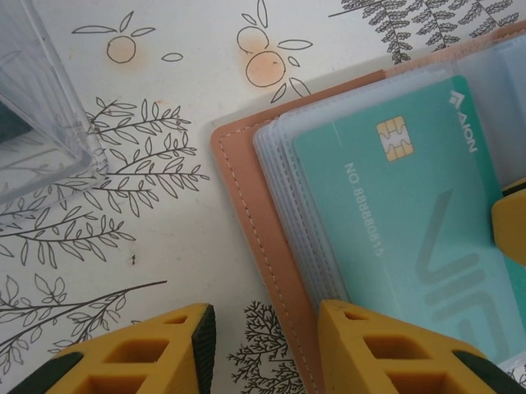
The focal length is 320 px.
**Question:** aligned with the card holder at (x=247, y=206) within 0.01m?
a) Yes b) No
**Answer:** b

**Question:** Is the gripper going to be short of the card holder at (x=247, y=206) even after moving 0.028m in the direction it points?
a) No b) Yes
**Answer:** a

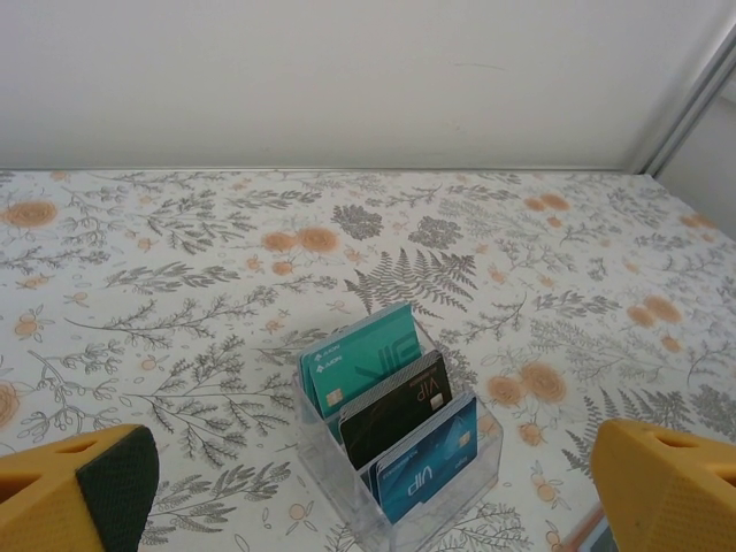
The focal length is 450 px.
**Question:** Is the gripper going to be short of the blue card at (x=431, y=461) even after moving 0.079m in the direction it points?
a) No b) Yes
**Answer:** b

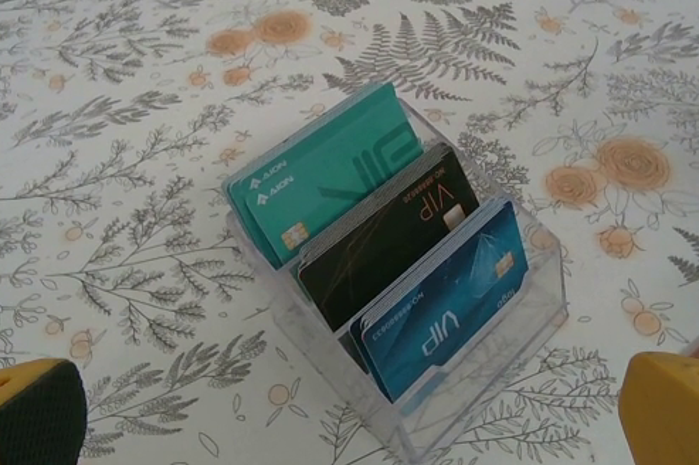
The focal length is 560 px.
**Question:** Is the gripper going to be short of the blue card at (x=444, y=297) even after moving 0.05m in the direction it points?
a) Yes b) No
**Answer:** a

